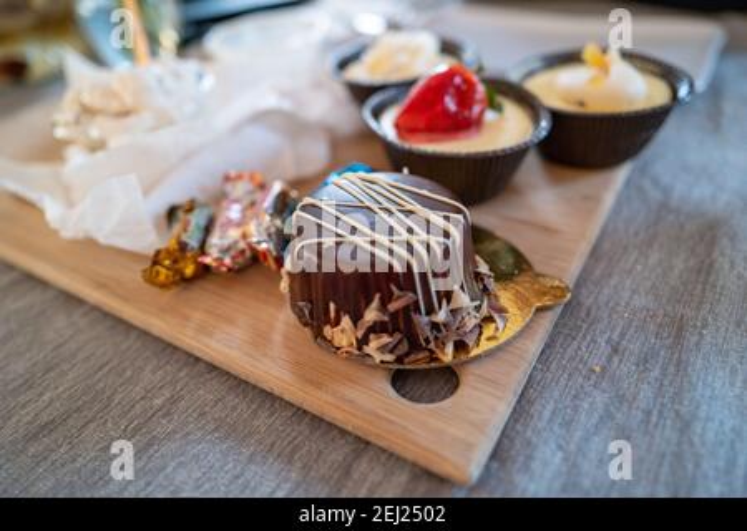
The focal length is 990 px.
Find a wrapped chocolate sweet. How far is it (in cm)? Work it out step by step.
Pixel: (234, 223)
Edge pixels: (221, 271), (248, 171)
Size in the image = √((248 - 221)² + (271 - 171)²) = 104 px
Real size ≈ 3.9 cm
Depth = focal length · real size / size in the image = 990 · 3.9 / 104 = 37.1 cm
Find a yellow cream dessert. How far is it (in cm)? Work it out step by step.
Pixel: (598, 85)
Edge pixels: (525, 82), (671, 90)
Size in the image = √((671 - 525)² + (90 - 82)²) = 146 px
Real size ≈ 6.0 cm
Depth = focal length · real size / size in the image = 990 · 6.0 / 146 = 40.7 cm
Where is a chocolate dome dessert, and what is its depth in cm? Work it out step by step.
Pixel: (389, 269)
Edge pixels: (296, 211), (498, 331)
Size in the image = √((498 - 296)² + (331 - 211)²) = 235 px
Real size ≈ 7.8 cm
Depth = focal length · real size / size in the image = 990 · 7.8 / 235 = 32.9 cm
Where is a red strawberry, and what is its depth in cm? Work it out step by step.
Pixel: (444, 107)
Edge pixels: (397, 131), (482, 85)
Size in the image = √((482 - 397)² + (131 - 85)²) = 97 px
Real size ≈ 3.8 cm
Depth = focal length · real size / size in the image = 990 · 3.8 / 97 = 38.8 cm
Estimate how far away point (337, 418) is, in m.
0.322
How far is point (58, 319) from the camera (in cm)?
37.5
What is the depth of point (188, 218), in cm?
38.3
